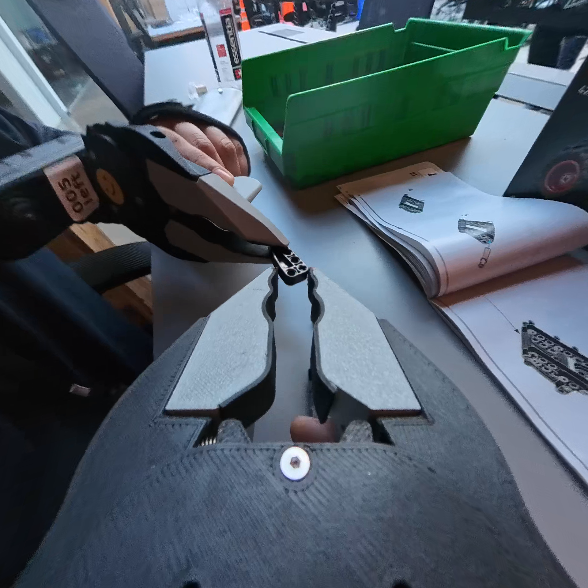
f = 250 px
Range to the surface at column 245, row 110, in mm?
386 mm

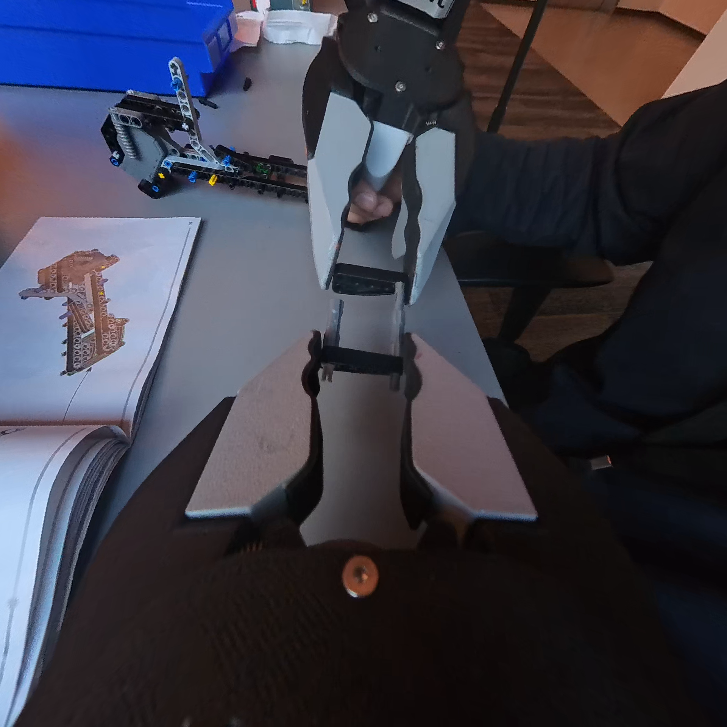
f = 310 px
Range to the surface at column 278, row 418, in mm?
85 mm

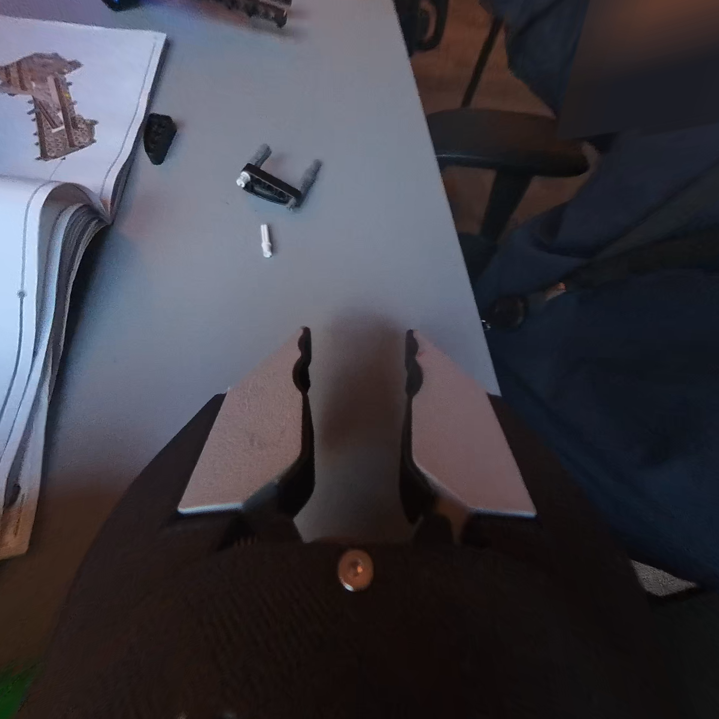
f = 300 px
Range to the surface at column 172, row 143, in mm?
212 mm

